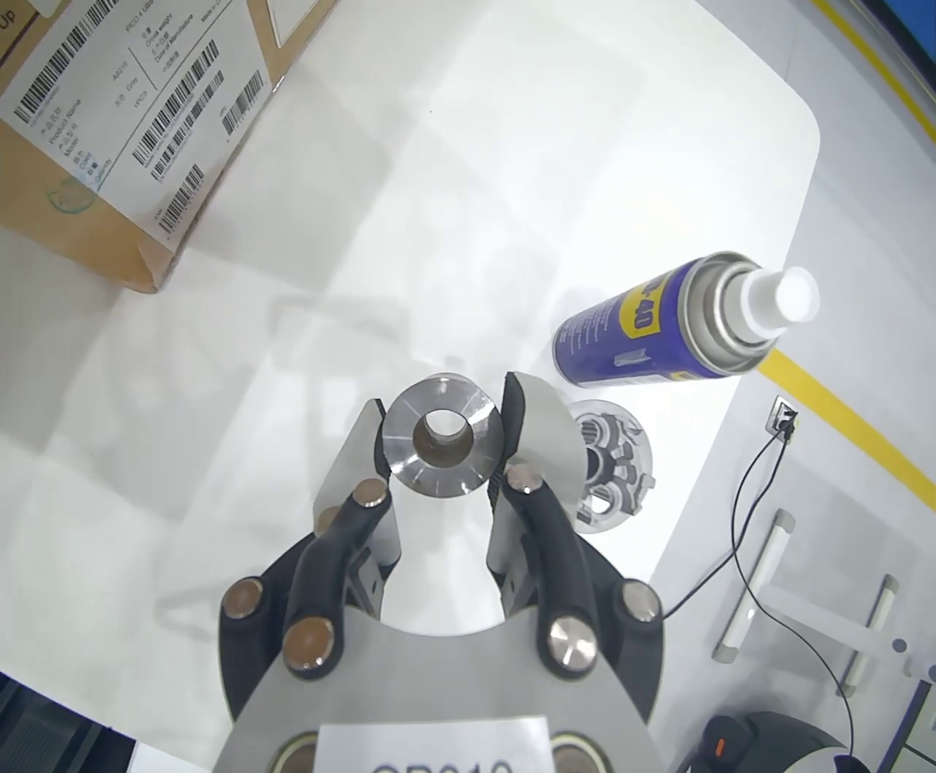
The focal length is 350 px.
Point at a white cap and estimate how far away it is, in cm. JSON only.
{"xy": [765, 301], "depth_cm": 9.9}
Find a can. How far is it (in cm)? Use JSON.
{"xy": [667, 329], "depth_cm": 12.1}
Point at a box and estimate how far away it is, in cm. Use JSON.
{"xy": [128, 105], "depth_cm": 10.9}
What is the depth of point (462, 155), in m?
0.19
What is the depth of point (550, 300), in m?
0.20
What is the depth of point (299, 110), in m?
0.18
